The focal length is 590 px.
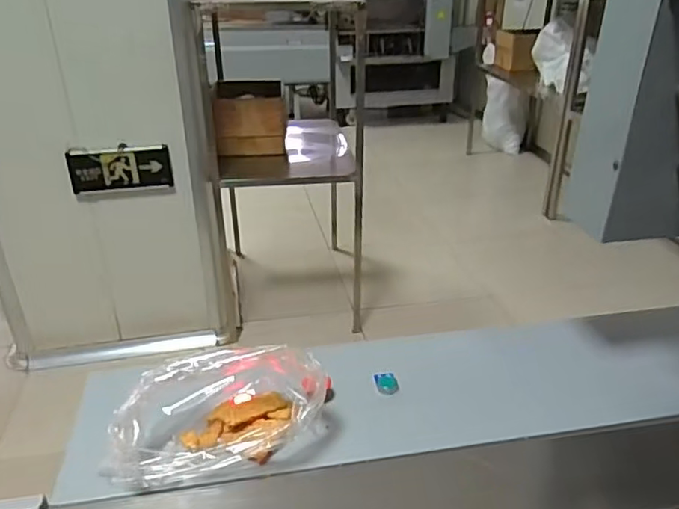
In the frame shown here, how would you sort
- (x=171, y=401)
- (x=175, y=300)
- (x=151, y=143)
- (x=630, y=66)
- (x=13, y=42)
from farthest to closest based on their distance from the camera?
(x=175, y=300) → (x=151, y=143) → (x=13, y=42) → (x=171, y=401) → (x=630, y=66)

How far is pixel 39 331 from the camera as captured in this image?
2.083 meters

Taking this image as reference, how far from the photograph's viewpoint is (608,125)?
713 millimetres

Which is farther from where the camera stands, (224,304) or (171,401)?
(224,304)

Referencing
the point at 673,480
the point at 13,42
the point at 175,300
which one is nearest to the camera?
the point at 673,480

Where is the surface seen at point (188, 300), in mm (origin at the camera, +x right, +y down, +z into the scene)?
(-557, 173, 2168)

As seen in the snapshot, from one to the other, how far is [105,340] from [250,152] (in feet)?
2.899

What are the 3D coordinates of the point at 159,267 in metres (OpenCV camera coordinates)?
(-0.640, 0.053, 2.105)

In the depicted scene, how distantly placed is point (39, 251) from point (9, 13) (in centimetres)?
72.2

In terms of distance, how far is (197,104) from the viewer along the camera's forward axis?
74.07 inches

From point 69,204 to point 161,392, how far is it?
1.396 metres

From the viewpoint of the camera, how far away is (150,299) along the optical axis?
2152 mm

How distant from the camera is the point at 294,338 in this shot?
2.314 meters

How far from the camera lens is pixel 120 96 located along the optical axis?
185.5 cm

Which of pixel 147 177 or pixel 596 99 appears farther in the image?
pixel 147 177

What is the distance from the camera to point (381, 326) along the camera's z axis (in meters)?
2.390

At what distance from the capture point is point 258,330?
7.614ft

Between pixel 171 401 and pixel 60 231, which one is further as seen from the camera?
pixel 60 231

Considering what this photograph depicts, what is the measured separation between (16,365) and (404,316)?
1477 mm

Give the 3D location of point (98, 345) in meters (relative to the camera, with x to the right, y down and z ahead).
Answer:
(-0.900, 0.346, 2.192)

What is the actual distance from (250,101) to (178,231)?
1.751ft

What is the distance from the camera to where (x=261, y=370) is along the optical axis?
2.596 feet

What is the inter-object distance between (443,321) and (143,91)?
1404 millimetres
